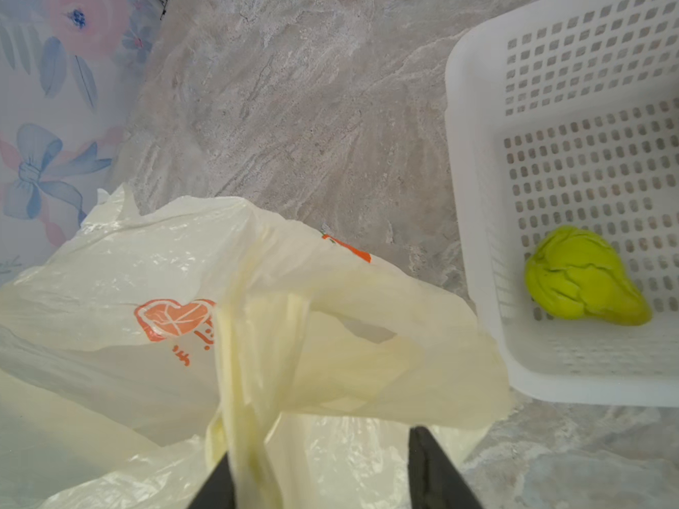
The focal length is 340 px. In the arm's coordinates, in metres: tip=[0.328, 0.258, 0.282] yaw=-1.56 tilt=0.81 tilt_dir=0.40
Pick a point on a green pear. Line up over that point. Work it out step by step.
Green pear: pixel (582, 285)
Spot straight below the gripper: (444, 380)
Gap right in the image: about 0.112 m
Gap up in the image: about 0.070 m
Image right, in the arm's axes = (cos(yaw), sin(yaw)) = (cos(-1.56), sin(-1.56)) = (0.011, -1.000)
Image up, in the arm's axes = (-sin(yaw), cos(yaw)) = (1.000, 0.011)
Move = gap right * image right + gap up * image up = 0.112 * (0.011, -1.000) + 0.070 * (1.000, 0.011) = (0.071, -0.111) m
New position = tip + move = (0.328, 0.258) + (0.071, -0.111) = (0.399, 0.147) m
Distance to move = sqrt(0.071^2 + (-0.111)^2) = 0.132 m
Lined up to begin with (within 0.02 m)? 0.132 >= 0.02, so no
